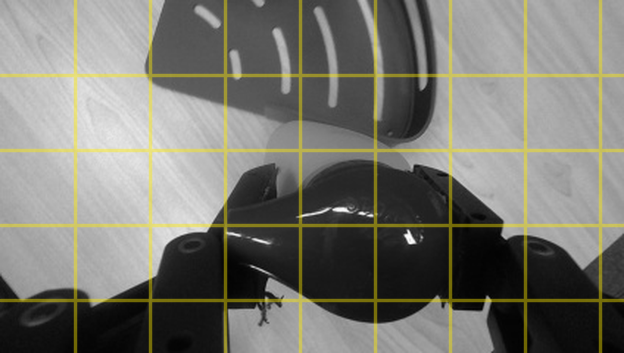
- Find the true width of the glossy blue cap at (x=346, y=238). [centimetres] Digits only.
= 3.7
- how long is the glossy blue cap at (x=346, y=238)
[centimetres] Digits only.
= 5.3
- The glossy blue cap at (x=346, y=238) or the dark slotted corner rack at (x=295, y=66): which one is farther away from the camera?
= dark slotted corner rack
